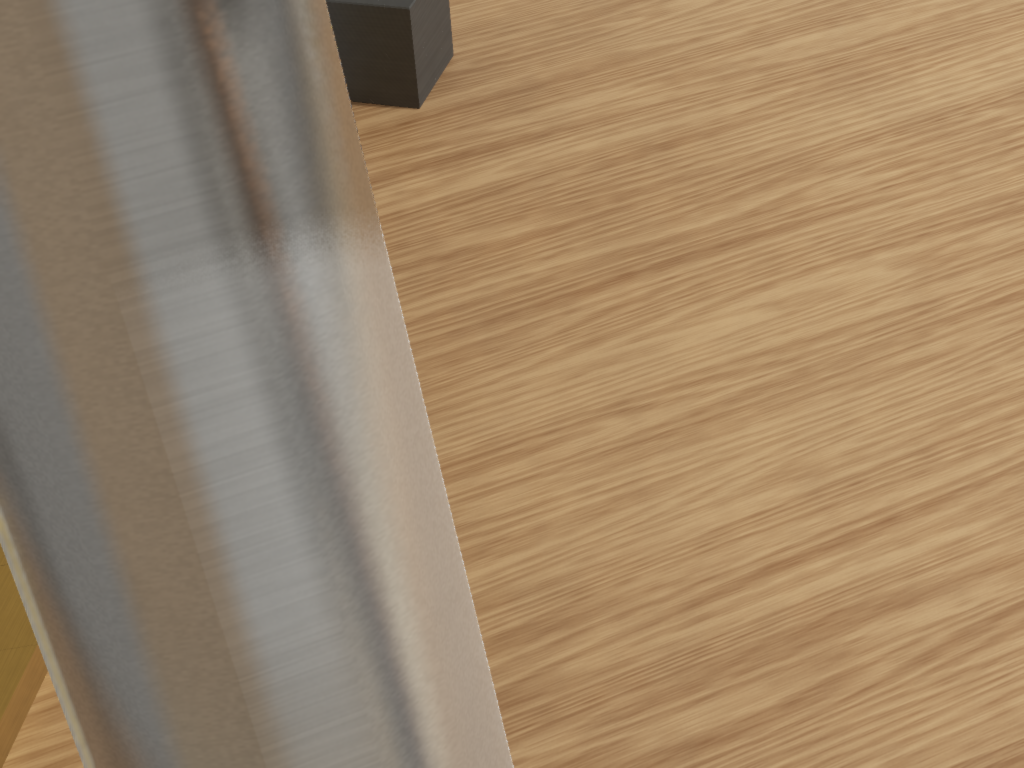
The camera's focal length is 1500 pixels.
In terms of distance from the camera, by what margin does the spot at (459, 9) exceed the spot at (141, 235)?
0.697 meters

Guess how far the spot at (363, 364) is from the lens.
0.201 meters

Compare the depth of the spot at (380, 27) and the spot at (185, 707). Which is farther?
the spot at (380, 27)

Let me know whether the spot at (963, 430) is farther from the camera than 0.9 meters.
no

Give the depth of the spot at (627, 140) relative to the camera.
0.760 meters

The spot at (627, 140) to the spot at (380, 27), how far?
0.139 meters

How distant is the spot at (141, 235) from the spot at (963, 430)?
0.466 meters

